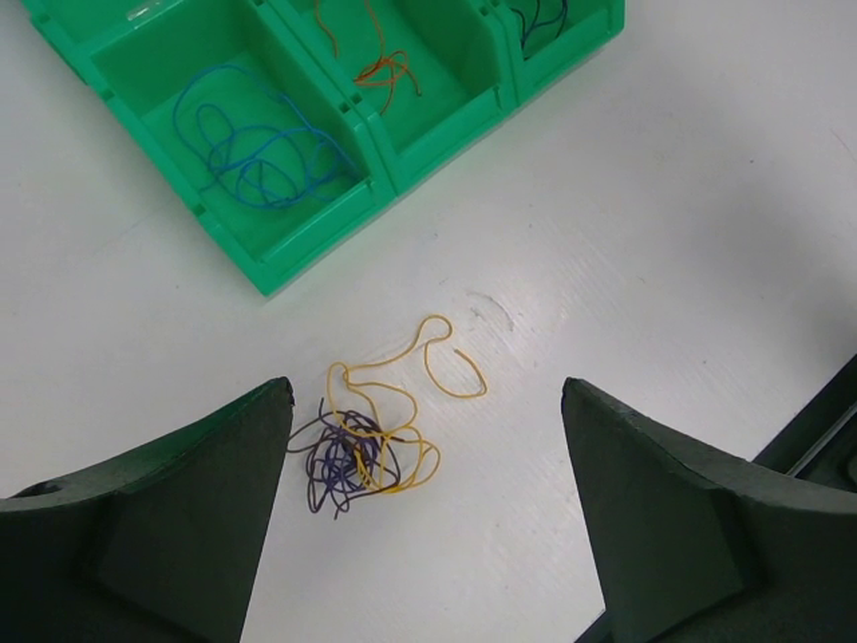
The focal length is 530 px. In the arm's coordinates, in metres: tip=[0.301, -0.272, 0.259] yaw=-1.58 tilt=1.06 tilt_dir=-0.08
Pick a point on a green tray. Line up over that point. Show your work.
Green tray: pixel (135, 52)
Where the gripper would land: (388, 407)
Error right in the picture ≈ -0.171 m
Error up in the picture ≈ 0.224 m
Picture right, in the arm's axes = (cos(yaw), sin(yaw)) = (cos(-1.58), sin(-1.58)) = (-0.009, -1.000)
Picture up, in the arm's axes = (-sin(yaw), cos(yaw)) = (1.000, -0.009)
Move = error right * picture right + error up * picture up = -0.171 * (-0.009, -1.000) + 0.224 * (1.000, -0.009) = (0.226, 0.169) m
Goal = tip + move = (0.301, -0.272) + (0.226, 0.169) = (0.527, -0.103) m
Length of the move = sqrt(0.226^2 + 0.169^2) = 0.282 m
Already lined up (within 0.02 m)? 0.282 >= 0.02, so no
